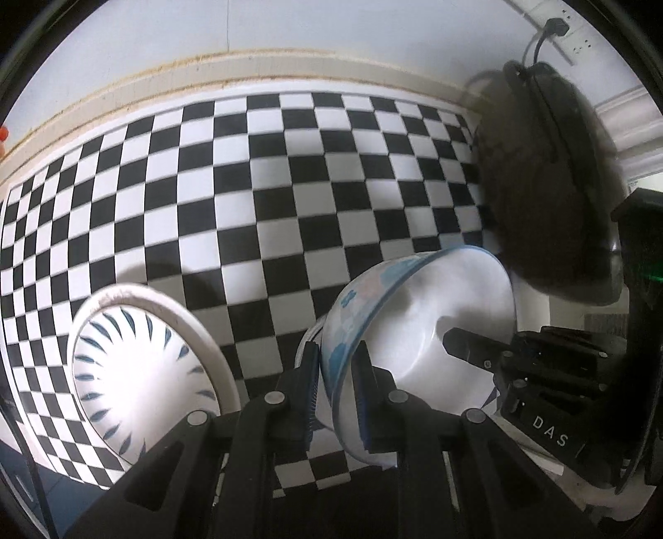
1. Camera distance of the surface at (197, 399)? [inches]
About 7.8 inches
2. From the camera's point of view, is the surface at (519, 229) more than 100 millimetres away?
Yes
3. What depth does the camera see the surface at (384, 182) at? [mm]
About 309 millimetres
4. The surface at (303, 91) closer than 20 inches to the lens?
Yes
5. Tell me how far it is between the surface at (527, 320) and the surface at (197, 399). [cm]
About 51.7 centimetres
